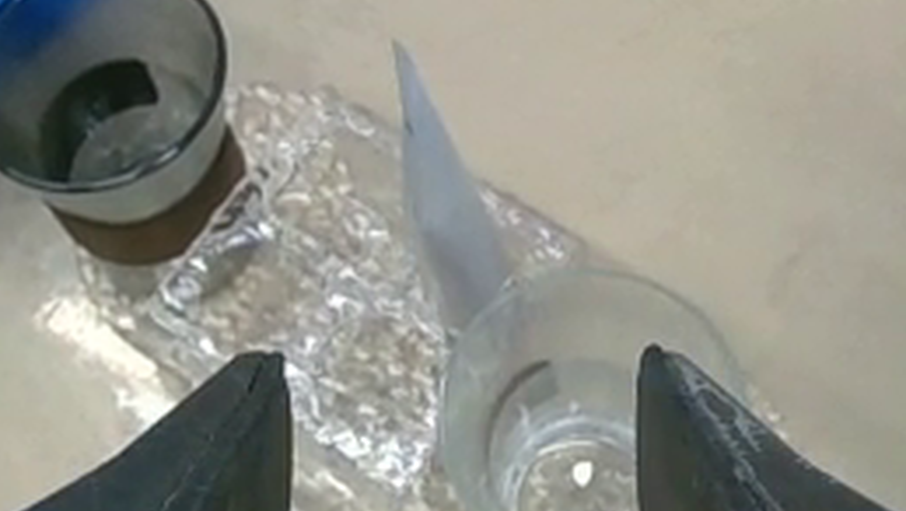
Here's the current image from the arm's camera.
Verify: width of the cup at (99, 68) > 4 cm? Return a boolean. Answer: true
